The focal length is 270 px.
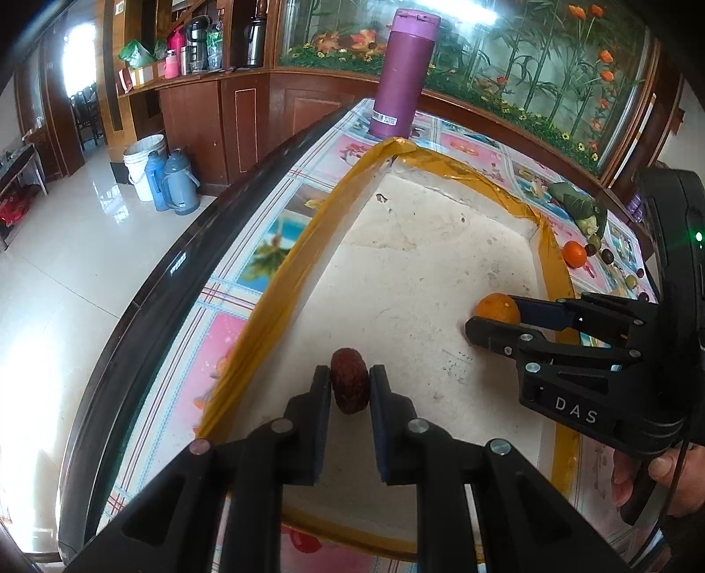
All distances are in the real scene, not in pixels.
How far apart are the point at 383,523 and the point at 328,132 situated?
391 millimetres

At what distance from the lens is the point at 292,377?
0.137m

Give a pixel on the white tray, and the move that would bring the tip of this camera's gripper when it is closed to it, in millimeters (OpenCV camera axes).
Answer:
(419,247), offset (57, -80, 77)

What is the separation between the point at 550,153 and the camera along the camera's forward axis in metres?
0.856

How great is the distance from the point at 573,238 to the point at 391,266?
1.100 feet

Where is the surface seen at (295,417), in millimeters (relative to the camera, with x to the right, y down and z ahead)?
(-17, 37, 81)

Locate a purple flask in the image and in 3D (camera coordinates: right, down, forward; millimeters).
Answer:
(403,75), at (74, -304, 260)

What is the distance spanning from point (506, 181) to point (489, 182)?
177 mm

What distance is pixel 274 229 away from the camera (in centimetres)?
19.5

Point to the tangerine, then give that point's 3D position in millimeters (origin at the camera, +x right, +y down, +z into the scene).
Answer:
(498, 309), at (95, 3, 153)

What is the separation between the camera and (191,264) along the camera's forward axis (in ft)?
0.546

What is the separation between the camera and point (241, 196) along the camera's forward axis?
0.213m

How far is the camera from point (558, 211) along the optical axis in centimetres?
34.0

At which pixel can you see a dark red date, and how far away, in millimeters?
(349, 386), 109 millimeters

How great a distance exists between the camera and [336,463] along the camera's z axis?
4.55 inches

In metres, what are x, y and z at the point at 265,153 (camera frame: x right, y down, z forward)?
(-0.446, -0.803, 1.241)

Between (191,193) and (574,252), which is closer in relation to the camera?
(574,252)

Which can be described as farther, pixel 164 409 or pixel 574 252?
pixel 574 252

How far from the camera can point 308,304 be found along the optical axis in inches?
6.38

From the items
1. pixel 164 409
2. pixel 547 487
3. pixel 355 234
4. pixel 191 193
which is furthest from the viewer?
pixel 191 193

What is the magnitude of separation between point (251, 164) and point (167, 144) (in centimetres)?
56.7
